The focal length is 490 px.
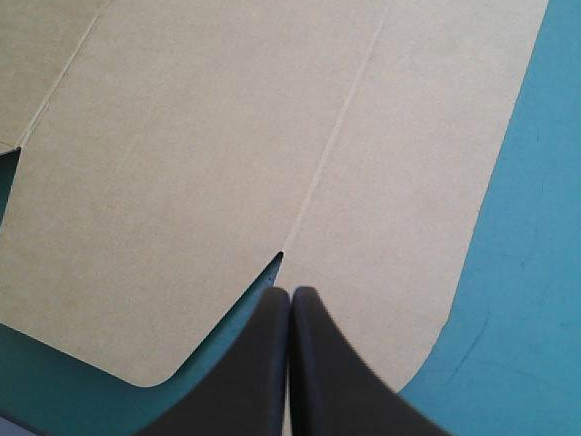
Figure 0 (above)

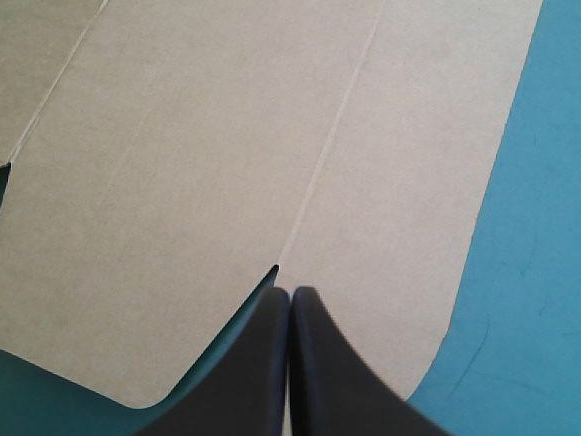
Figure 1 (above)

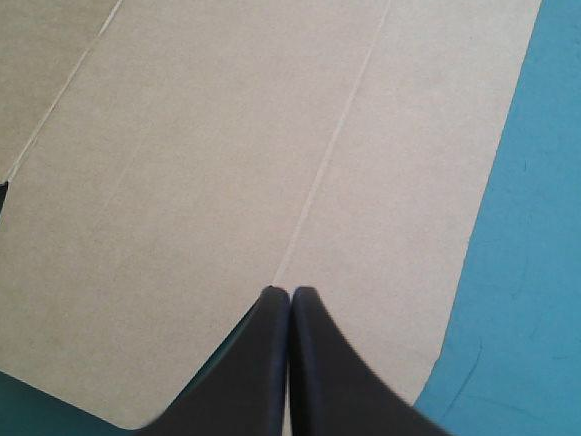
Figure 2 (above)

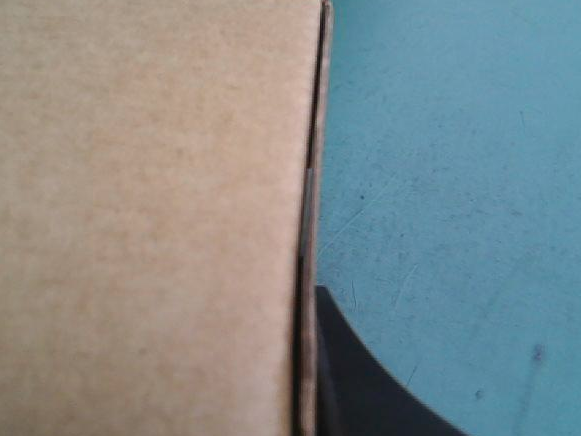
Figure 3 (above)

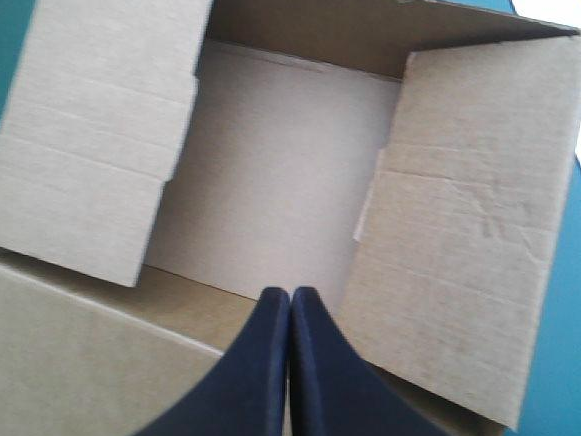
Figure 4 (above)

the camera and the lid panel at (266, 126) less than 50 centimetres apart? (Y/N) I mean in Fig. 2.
Y

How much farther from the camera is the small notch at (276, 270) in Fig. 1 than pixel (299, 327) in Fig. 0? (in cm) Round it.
19 centimetres

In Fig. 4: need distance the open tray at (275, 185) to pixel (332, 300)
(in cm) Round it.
9 centimetres

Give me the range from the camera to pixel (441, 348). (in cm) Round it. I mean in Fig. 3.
25 centimetres

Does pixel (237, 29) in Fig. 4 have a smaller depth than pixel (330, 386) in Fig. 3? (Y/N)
N

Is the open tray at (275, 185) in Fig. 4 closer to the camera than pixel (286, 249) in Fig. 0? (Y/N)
N

